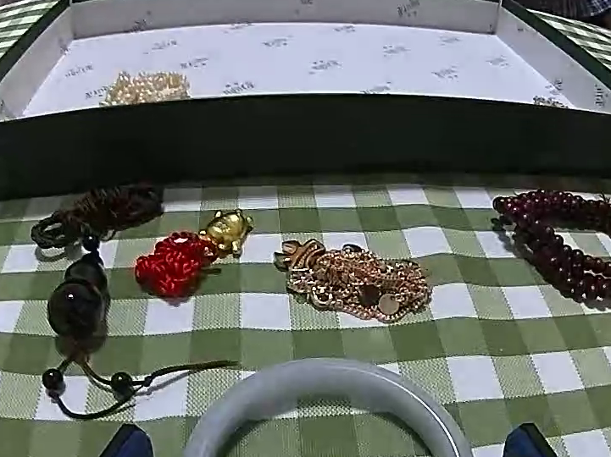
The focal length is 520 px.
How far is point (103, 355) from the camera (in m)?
0.138
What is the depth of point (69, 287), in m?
0.136
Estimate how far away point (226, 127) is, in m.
0.180
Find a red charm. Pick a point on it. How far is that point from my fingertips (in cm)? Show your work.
Where the fingertips would meet: at (328, 432), depth: about 13.1 cm
Red charm: at (171, 272), depth: about 15.2 cm
Forward = object depth - fingertip depth = 15.2 - 13.1 = 2.1 cm
Right of the fingertips: about -4.7 cm
Down from the fingertips: about -4.2 cm
Distance = sqrt(forward^2 + right^2 + down^2) = sqrt(2.1^2 + (-4.7)^2 + (-4.2)^2) = 6.6 cm
